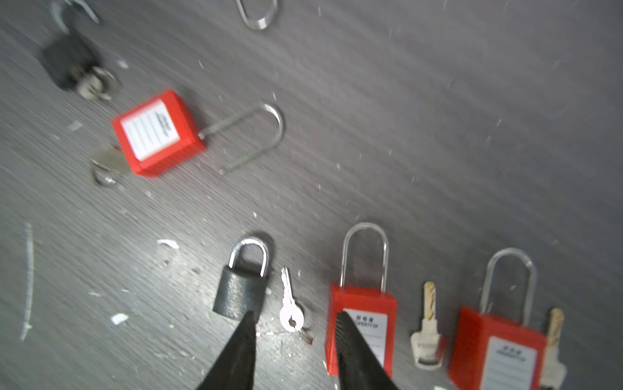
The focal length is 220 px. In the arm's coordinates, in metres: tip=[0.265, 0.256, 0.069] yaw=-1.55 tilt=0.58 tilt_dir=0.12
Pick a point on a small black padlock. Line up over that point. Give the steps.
Small black padlock: pixel (241, 291)
Spot straight below the gripper: (301, 282)
Error right in the picture: about -0.038 m
Error up in the picture: about -0.001 m
Picture right, in the arm's axes = (cos(yaw), sin(yaw)) = (cos(-1.55), sin(-1.55)) = (0.021, -1.000)
Picture up, in the arm's axes = (-sin(yaw), cos(yaw)) = (1.000, 0.021)
Move = error right * picture right + error up * picture up = -0.038 * (0.021, -1.000) + (-0.001) * (1.000, 0.021) = (-0.002, 0.038) m
Goal = tip + move = (0.265, 0.256) + (-0.002, 0.038) = (0.263, 0.294) m
Length of the move = sqrt((-0.002)^2 + 0.038^2) = 0.038 m
Lined up to begin with (within 0.02 m)? 0.038 >= 0.02, so no
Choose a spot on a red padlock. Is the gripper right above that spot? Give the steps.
Red padlock: pixel (371, 306)
Spot straight below the gripper: (301, 282)
Error right in the picture: about 0.043 m
Error up in the picture: about -0.008 m
Picture right, in the arm's axes = (cos(yaw), sin(yaw)) = (cos(-1.55), sin(-1.55)) = (0.021, -1.000)
Picture up, in the arm's axes = (-sin(yaw), cos(yaw)) = (1.000, 0.021)
Move = error right * picture right + error up * picture up = 0.043 * (0.021, -1.000) + (-0.008) * (1.000, 0.021) = (-0.007, -0.043) m
Goal = tip + move = (0.265, 0.256) + (-0.007, -0.043) = (0.258, 0.213) m
Length of the move = sqrt((-0.007)^2 + (-0.043)^2) = 0.044 m
Lined up (within 0.02 m)? 0.044 >= 0.02, so no
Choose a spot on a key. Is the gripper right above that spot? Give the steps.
Key: pixel (290, 314)
Spot straight below the gripper: (301, 282)
Error right in the picture: about -0.007 m
Error up in the picture: about -0.020 m
Picture right, in the arm's axes = (cos(yaw), sin(yaw)) = (cos(-1.55), sin(-1.55)) = (0.021, -1.000)
Picture up, in the arm's axes = (-sin(yaw), cos(yaw)) = (1.000, 0.021)
Move = error right * picture right + error up * picture up = -0.007 * (0.021, -1.000) + (-0.020) * (1.000, 0.021) = (-0.020, 0.007) m
Goal = tip + move = (0.265, 0.256) + (-0.020, 0.007) = (0.245, 0.263) m
Length of the move = sqrt((-0.020)^2 + 0.007^2) = 0.021 m
Lined up (within 0.02 m)? 0.021 >= 0.02, so no
